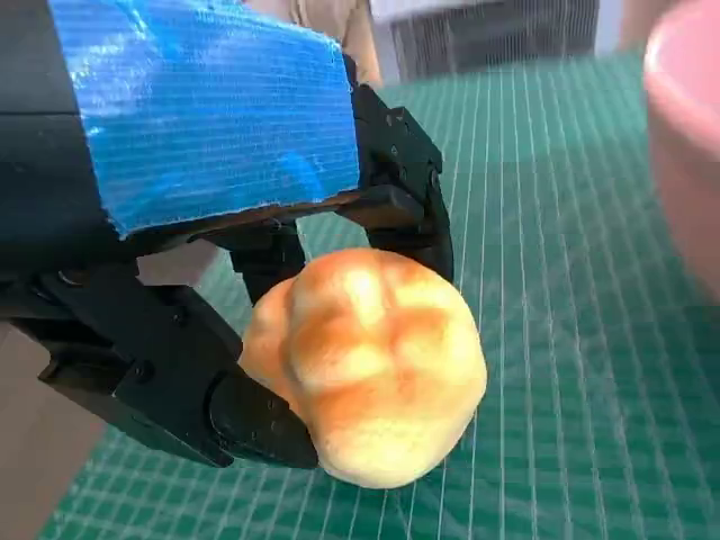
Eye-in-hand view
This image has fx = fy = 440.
the bread roll @ column 366, row 365 distance to camera:
0.110 m.
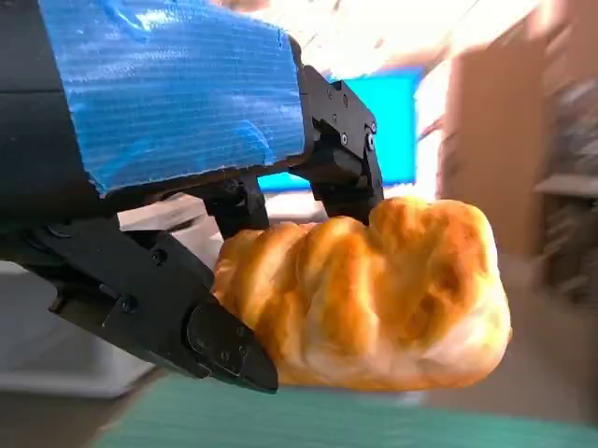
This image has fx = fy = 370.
the spot at column 349, row 416 distance to camera:
0.360 m.
